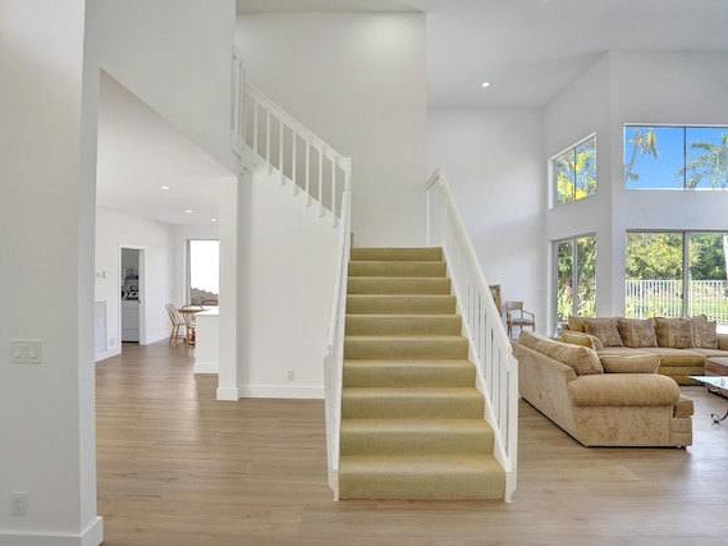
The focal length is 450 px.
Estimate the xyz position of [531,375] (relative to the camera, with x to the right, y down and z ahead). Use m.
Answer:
(1.80, 1.10, 4.89)

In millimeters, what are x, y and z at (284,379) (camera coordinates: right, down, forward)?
(-926, 1237, 5217)

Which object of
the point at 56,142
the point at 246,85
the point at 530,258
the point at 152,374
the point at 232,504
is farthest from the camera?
the point at 530,258

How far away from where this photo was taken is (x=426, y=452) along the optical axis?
3209 mm

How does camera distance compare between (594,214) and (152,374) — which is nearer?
(152,374)

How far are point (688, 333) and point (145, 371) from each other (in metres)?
8.01

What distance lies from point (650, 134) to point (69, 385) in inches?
353

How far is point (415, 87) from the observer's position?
21.2ft

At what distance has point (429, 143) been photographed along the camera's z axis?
32.9 ft

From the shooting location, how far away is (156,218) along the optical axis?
29.9 ft

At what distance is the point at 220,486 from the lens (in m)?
3.06

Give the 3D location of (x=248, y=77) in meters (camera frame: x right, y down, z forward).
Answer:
(-1.68, -2.84, 6.50)

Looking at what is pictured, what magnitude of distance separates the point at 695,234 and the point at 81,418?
906 centimetres

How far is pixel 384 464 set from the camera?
3.03 metres

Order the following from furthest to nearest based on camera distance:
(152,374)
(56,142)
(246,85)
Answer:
1. (152,374)
2. (246,85)
3. (56,142)

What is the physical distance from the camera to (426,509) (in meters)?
2.81

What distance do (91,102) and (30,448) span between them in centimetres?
180

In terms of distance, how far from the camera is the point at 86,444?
2.29 meters

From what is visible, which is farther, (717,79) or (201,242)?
(201,242)

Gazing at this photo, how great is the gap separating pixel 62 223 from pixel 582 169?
8.84m

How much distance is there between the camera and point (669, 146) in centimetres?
784

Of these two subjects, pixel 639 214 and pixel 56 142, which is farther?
pixel 639 214

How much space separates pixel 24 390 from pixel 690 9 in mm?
8754
